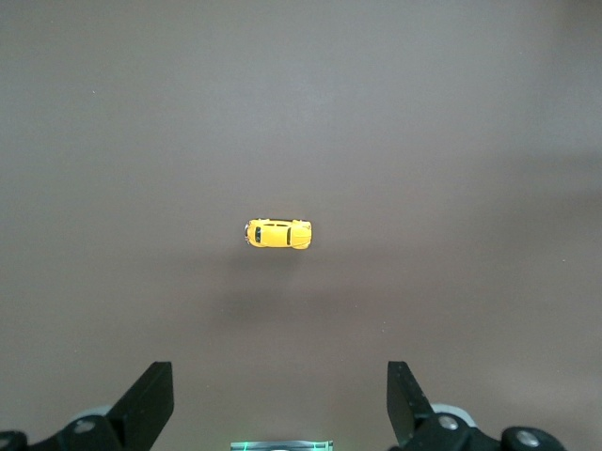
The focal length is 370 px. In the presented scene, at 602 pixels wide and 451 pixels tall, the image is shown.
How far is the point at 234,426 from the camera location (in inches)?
27.01

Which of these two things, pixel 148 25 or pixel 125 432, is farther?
pixel 148 25

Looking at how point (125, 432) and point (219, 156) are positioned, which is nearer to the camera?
point (125, 432)

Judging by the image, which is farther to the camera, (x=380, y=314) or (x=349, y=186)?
(x=380, y=314)

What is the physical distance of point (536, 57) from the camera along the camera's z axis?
581 millimetres

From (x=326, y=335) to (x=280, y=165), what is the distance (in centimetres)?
31.3

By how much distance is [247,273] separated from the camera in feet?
2.072

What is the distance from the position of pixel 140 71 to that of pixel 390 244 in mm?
493

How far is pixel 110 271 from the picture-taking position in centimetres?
62.2

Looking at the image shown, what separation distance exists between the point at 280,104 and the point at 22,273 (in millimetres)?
524

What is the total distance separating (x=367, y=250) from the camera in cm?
63.1

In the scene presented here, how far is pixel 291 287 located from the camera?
63.9 centimetres

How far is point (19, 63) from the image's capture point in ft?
1.824

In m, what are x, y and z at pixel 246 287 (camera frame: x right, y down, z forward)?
(-0.099, 0.102, 0.636)

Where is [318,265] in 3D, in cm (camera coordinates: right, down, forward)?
(2.5, 6.2, 63.3)

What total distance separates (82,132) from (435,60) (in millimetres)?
576

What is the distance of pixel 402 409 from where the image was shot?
0.131m
